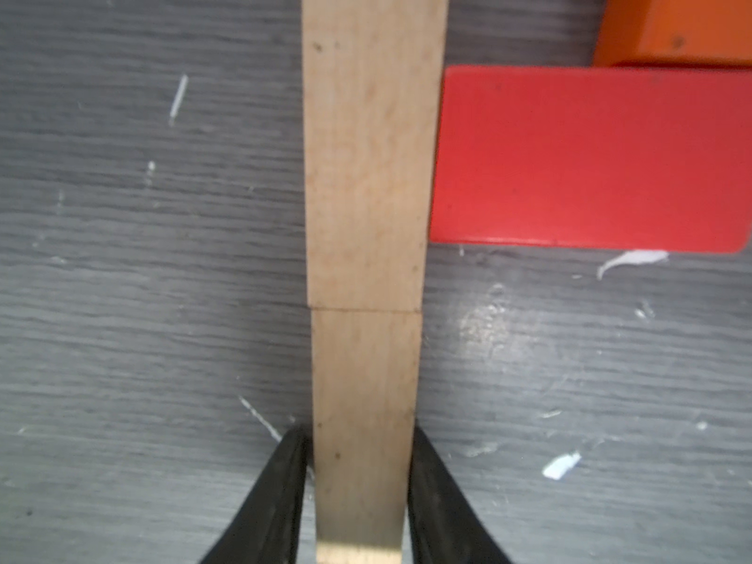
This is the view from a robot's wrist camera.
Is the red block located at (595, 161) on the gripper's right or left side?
Right.

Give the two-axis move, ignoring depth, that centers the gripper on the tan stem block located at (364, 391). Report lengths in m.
Right by 0.004 metres; up by 0.034 metres.

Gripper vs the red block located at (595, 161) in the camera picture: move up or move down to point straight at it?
Up.

